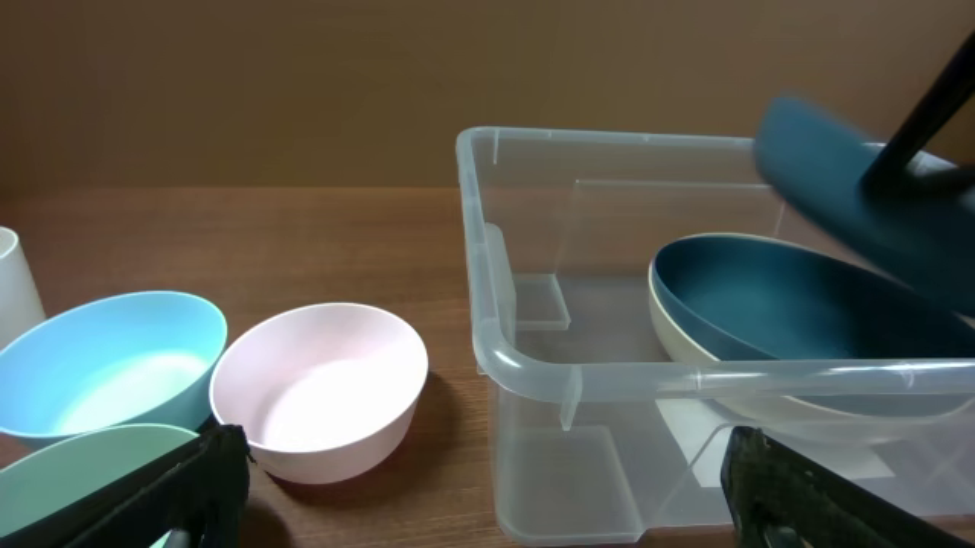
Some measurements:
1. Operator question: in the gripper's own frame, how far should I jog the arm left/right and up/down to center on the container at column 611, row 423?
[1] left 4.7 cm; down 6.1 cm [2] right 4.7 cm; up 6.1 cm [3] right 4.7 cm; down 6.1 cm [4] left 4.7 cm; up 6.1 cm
[3] right 4.7 cm; down 6.1 cm
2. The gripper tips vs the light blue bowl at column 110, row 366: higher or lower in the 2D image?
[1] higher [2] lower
[2] lower
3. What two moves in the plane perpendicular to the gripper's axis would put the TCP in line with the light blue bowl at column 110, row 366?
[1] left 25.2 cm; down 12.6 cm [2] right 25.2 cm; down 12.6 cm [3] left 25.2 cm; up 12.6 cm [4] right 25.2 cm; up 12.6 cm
[1] left 25.2 cm; down 12.6 cm
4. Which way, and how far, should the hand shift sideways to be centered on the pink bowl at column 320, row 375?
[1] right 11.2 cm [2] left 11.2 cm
[2] left 11.2 cm
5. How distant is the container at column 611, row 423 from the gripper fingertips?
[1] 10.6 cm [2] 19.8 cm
[1] 10.6 cm
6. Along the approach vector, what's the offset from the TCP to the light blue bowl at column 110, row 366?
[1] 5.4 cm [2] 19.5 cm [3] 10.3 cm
[2] 19.5 cm
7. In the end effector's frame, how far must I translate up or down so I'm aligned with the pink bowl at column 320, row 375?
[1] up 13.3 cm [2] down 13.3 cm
[2] down 13.3 cm
